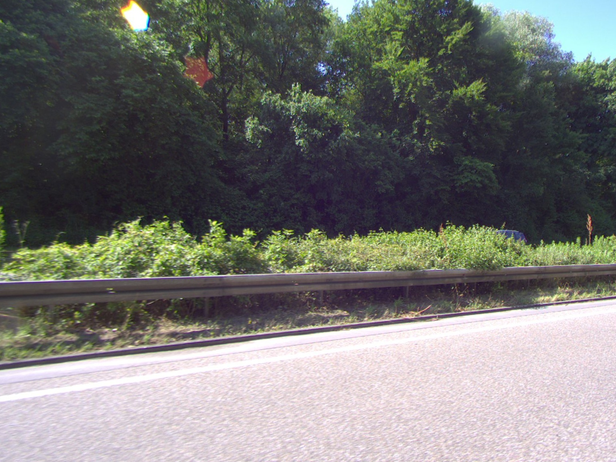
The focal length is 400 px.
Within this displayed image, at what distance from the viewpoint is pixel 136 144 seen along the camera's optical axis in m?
22.0

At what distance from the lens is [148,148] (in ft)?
72.4

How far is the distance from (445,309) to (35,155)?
20.2m

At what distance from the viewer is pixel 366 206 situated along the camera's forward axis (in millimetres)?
28767

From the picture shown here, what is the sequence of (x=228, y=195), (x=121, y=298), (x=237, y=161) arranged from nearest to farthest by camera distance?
(x=121, y=298) → (x=228, y=195) → (x=237, y=161)

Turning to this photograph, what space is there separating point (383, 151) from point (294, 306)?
2191cm

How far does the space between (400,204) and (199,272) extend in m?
24.8

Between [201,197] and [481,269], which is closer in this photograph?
[481,269]

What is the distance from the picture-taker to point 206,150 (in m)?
24.9

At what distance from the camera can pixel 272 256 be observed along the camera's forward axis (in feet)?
25.8

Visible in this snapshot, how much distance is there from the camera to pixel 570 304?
8407 mm

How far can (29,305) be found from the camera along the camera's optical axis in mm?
6096

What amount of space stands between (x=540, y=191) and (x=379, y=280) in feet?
116

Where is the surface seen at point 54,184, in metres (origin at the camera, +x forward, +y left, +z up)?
(20.30, 12.04, 2.11)

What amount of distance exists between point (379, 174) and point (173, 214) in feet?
42.5

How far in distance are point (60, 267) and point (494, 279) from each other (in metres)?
8.77

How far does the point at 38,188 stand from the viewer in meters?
19.7

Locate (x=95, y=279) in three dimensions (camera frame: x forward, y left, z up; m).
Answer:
(5.43, 2.73, -0.61)

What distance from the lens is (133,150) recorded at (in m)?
19.6

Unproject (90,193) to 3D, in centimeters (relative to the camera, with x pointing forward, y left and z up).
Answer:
(2037, 1046, 173)

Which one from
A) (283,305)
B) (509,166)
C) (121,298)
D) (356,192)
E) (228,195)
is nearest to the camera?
(121,298)

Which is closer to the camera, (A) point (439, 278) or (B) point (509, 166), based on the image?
(A) point (439, 278)

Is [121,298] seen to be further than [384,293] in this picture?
No
